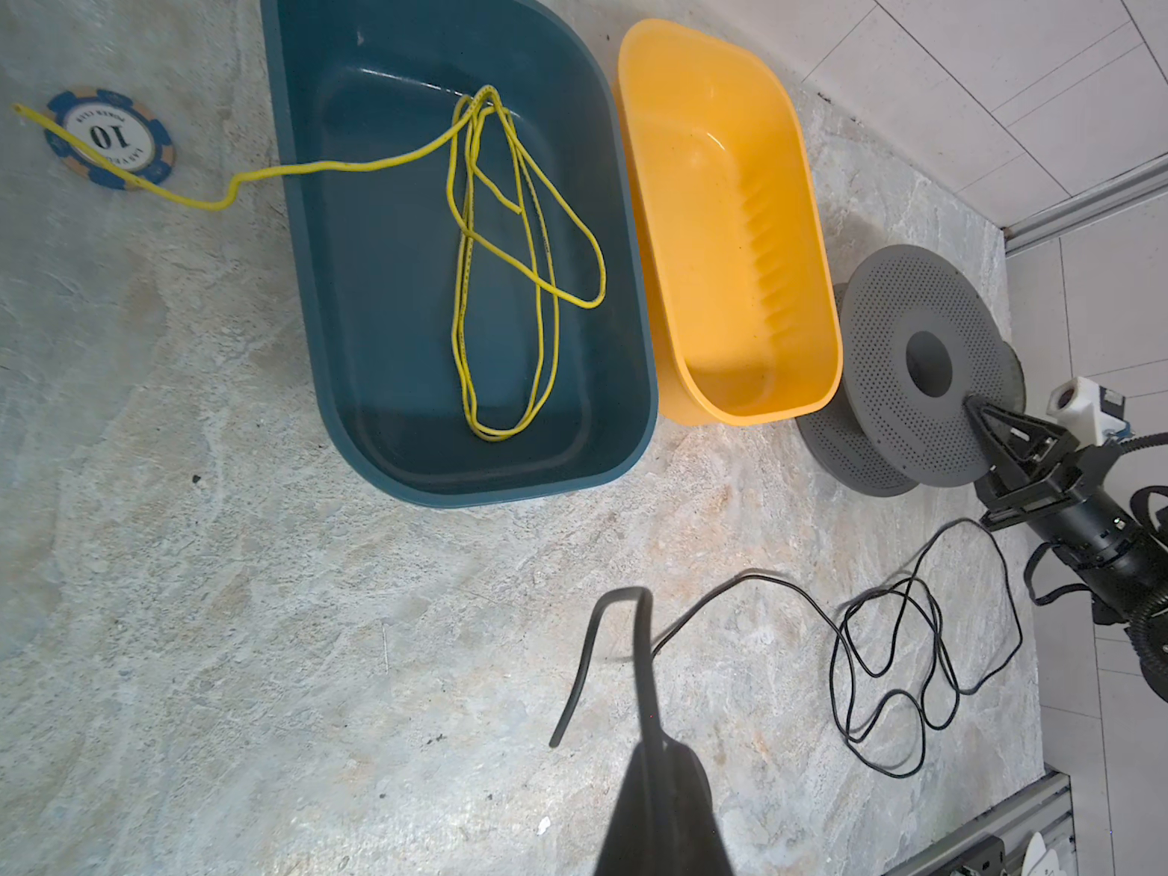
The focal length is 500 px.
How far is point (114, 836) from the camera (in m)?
0.201
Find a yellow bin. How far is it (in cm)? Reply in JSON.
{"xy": [727, 219], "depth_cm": 41.7}
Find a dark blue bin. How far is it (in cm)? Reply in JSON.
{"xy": [374, 66], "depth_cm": 27.0}
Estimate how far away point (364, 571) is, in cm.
25.7
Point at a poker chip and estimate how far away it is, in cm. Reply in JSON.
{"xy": [94, 113], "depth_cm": 21.5}
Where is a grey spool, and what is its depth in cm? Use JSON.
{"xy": [927, 353], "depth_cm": 46.1}
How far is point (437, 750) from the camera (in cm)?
26.9
